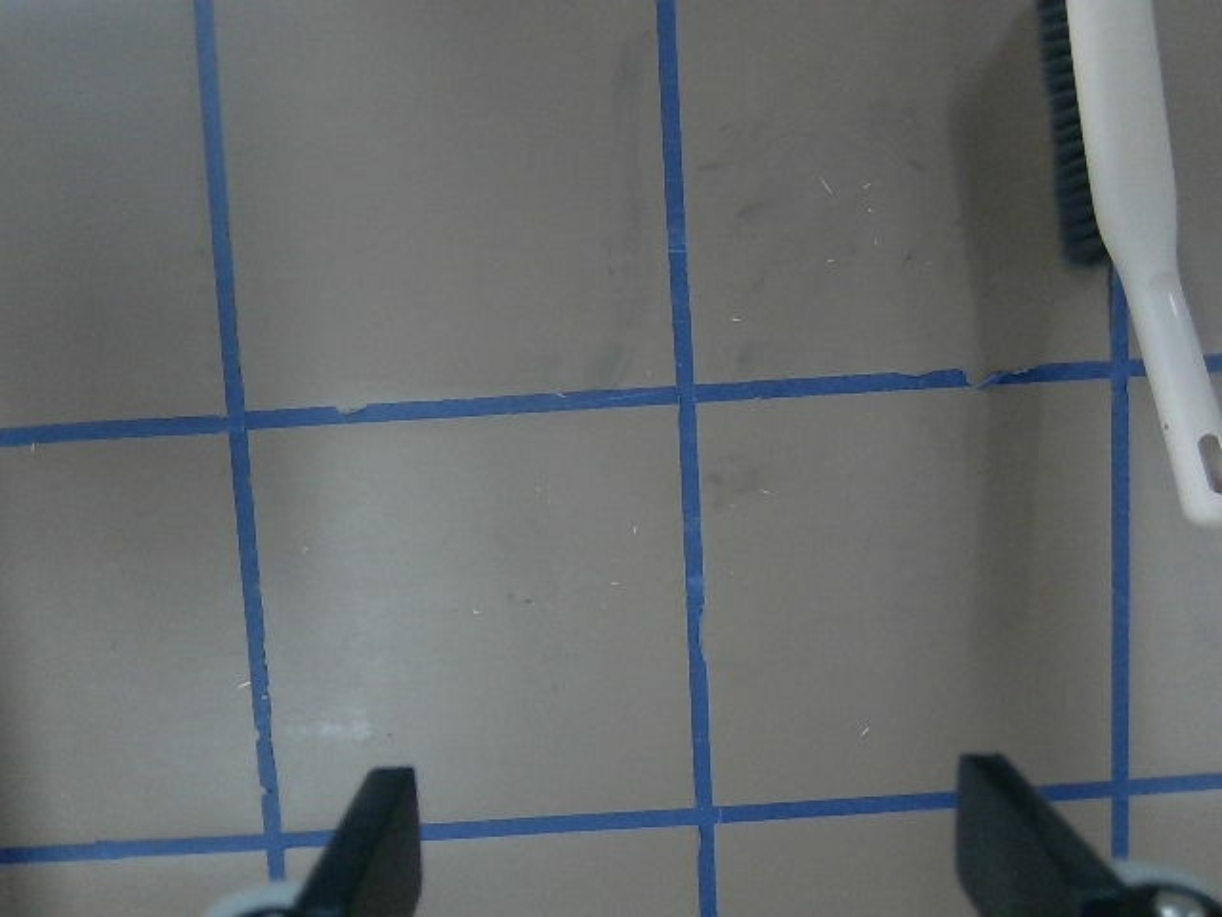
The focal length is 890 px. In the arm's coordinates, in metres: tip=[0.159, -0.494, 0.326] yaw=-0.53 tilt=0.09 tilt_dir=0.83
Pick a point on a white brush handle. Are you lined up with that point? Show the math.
White brush handle: at (1114, 39)
Where the gripper would land: (632, 554)
Gap right in the image ≈ 0.231 m
Gap up in the image ≈ 0.245 m
Image right, in the arm's axes = (cos(yaw), sin(yaw)) = (cos(-0.53), sin(-0.53)) = (0.863, -0.506)
Image up, in the arm's axes = (-sin(yaw), cos(yaw)) = (0.506, 0.863)
Move = gap right · image right + gap up · image up = 0.231 · (0.863, -0.506) + 0.245 · (0.506, 0.863) = (0.323, 0.095) m
New position = tip + move = (0.159, -0.494) + (0.323, 0.095) = (0.482, -0.399) m
Distance to move = √(0.323² + 0.095²) = 0.337 m
Lined up (within 0.02 m)? 0.337 ≥ 0.02, so no
